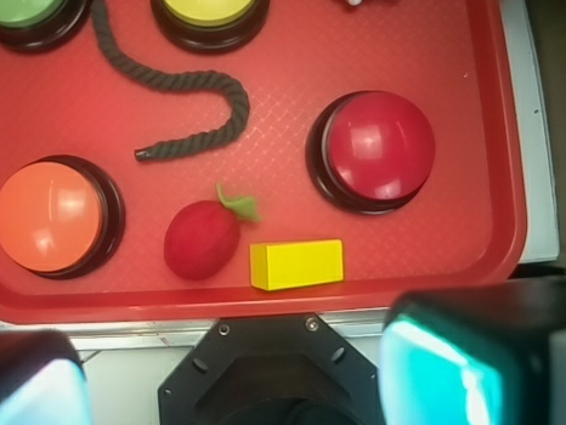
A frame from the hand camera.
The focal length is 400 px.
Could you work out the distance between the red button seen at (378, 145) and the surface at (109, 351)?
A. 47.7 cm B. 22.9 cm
B
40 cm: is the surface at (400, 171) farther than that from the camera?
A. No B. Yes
A
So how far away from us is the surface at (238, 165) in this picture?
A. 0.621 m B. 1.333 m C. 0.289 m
C
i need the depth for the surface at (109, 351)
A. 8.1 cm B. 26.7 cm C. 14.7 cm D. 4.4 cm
B
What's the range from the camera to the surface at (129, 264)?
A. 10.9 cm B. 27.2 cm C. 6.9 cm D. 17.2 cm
B
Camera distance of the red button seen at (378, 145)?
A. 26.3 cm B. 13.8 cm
A
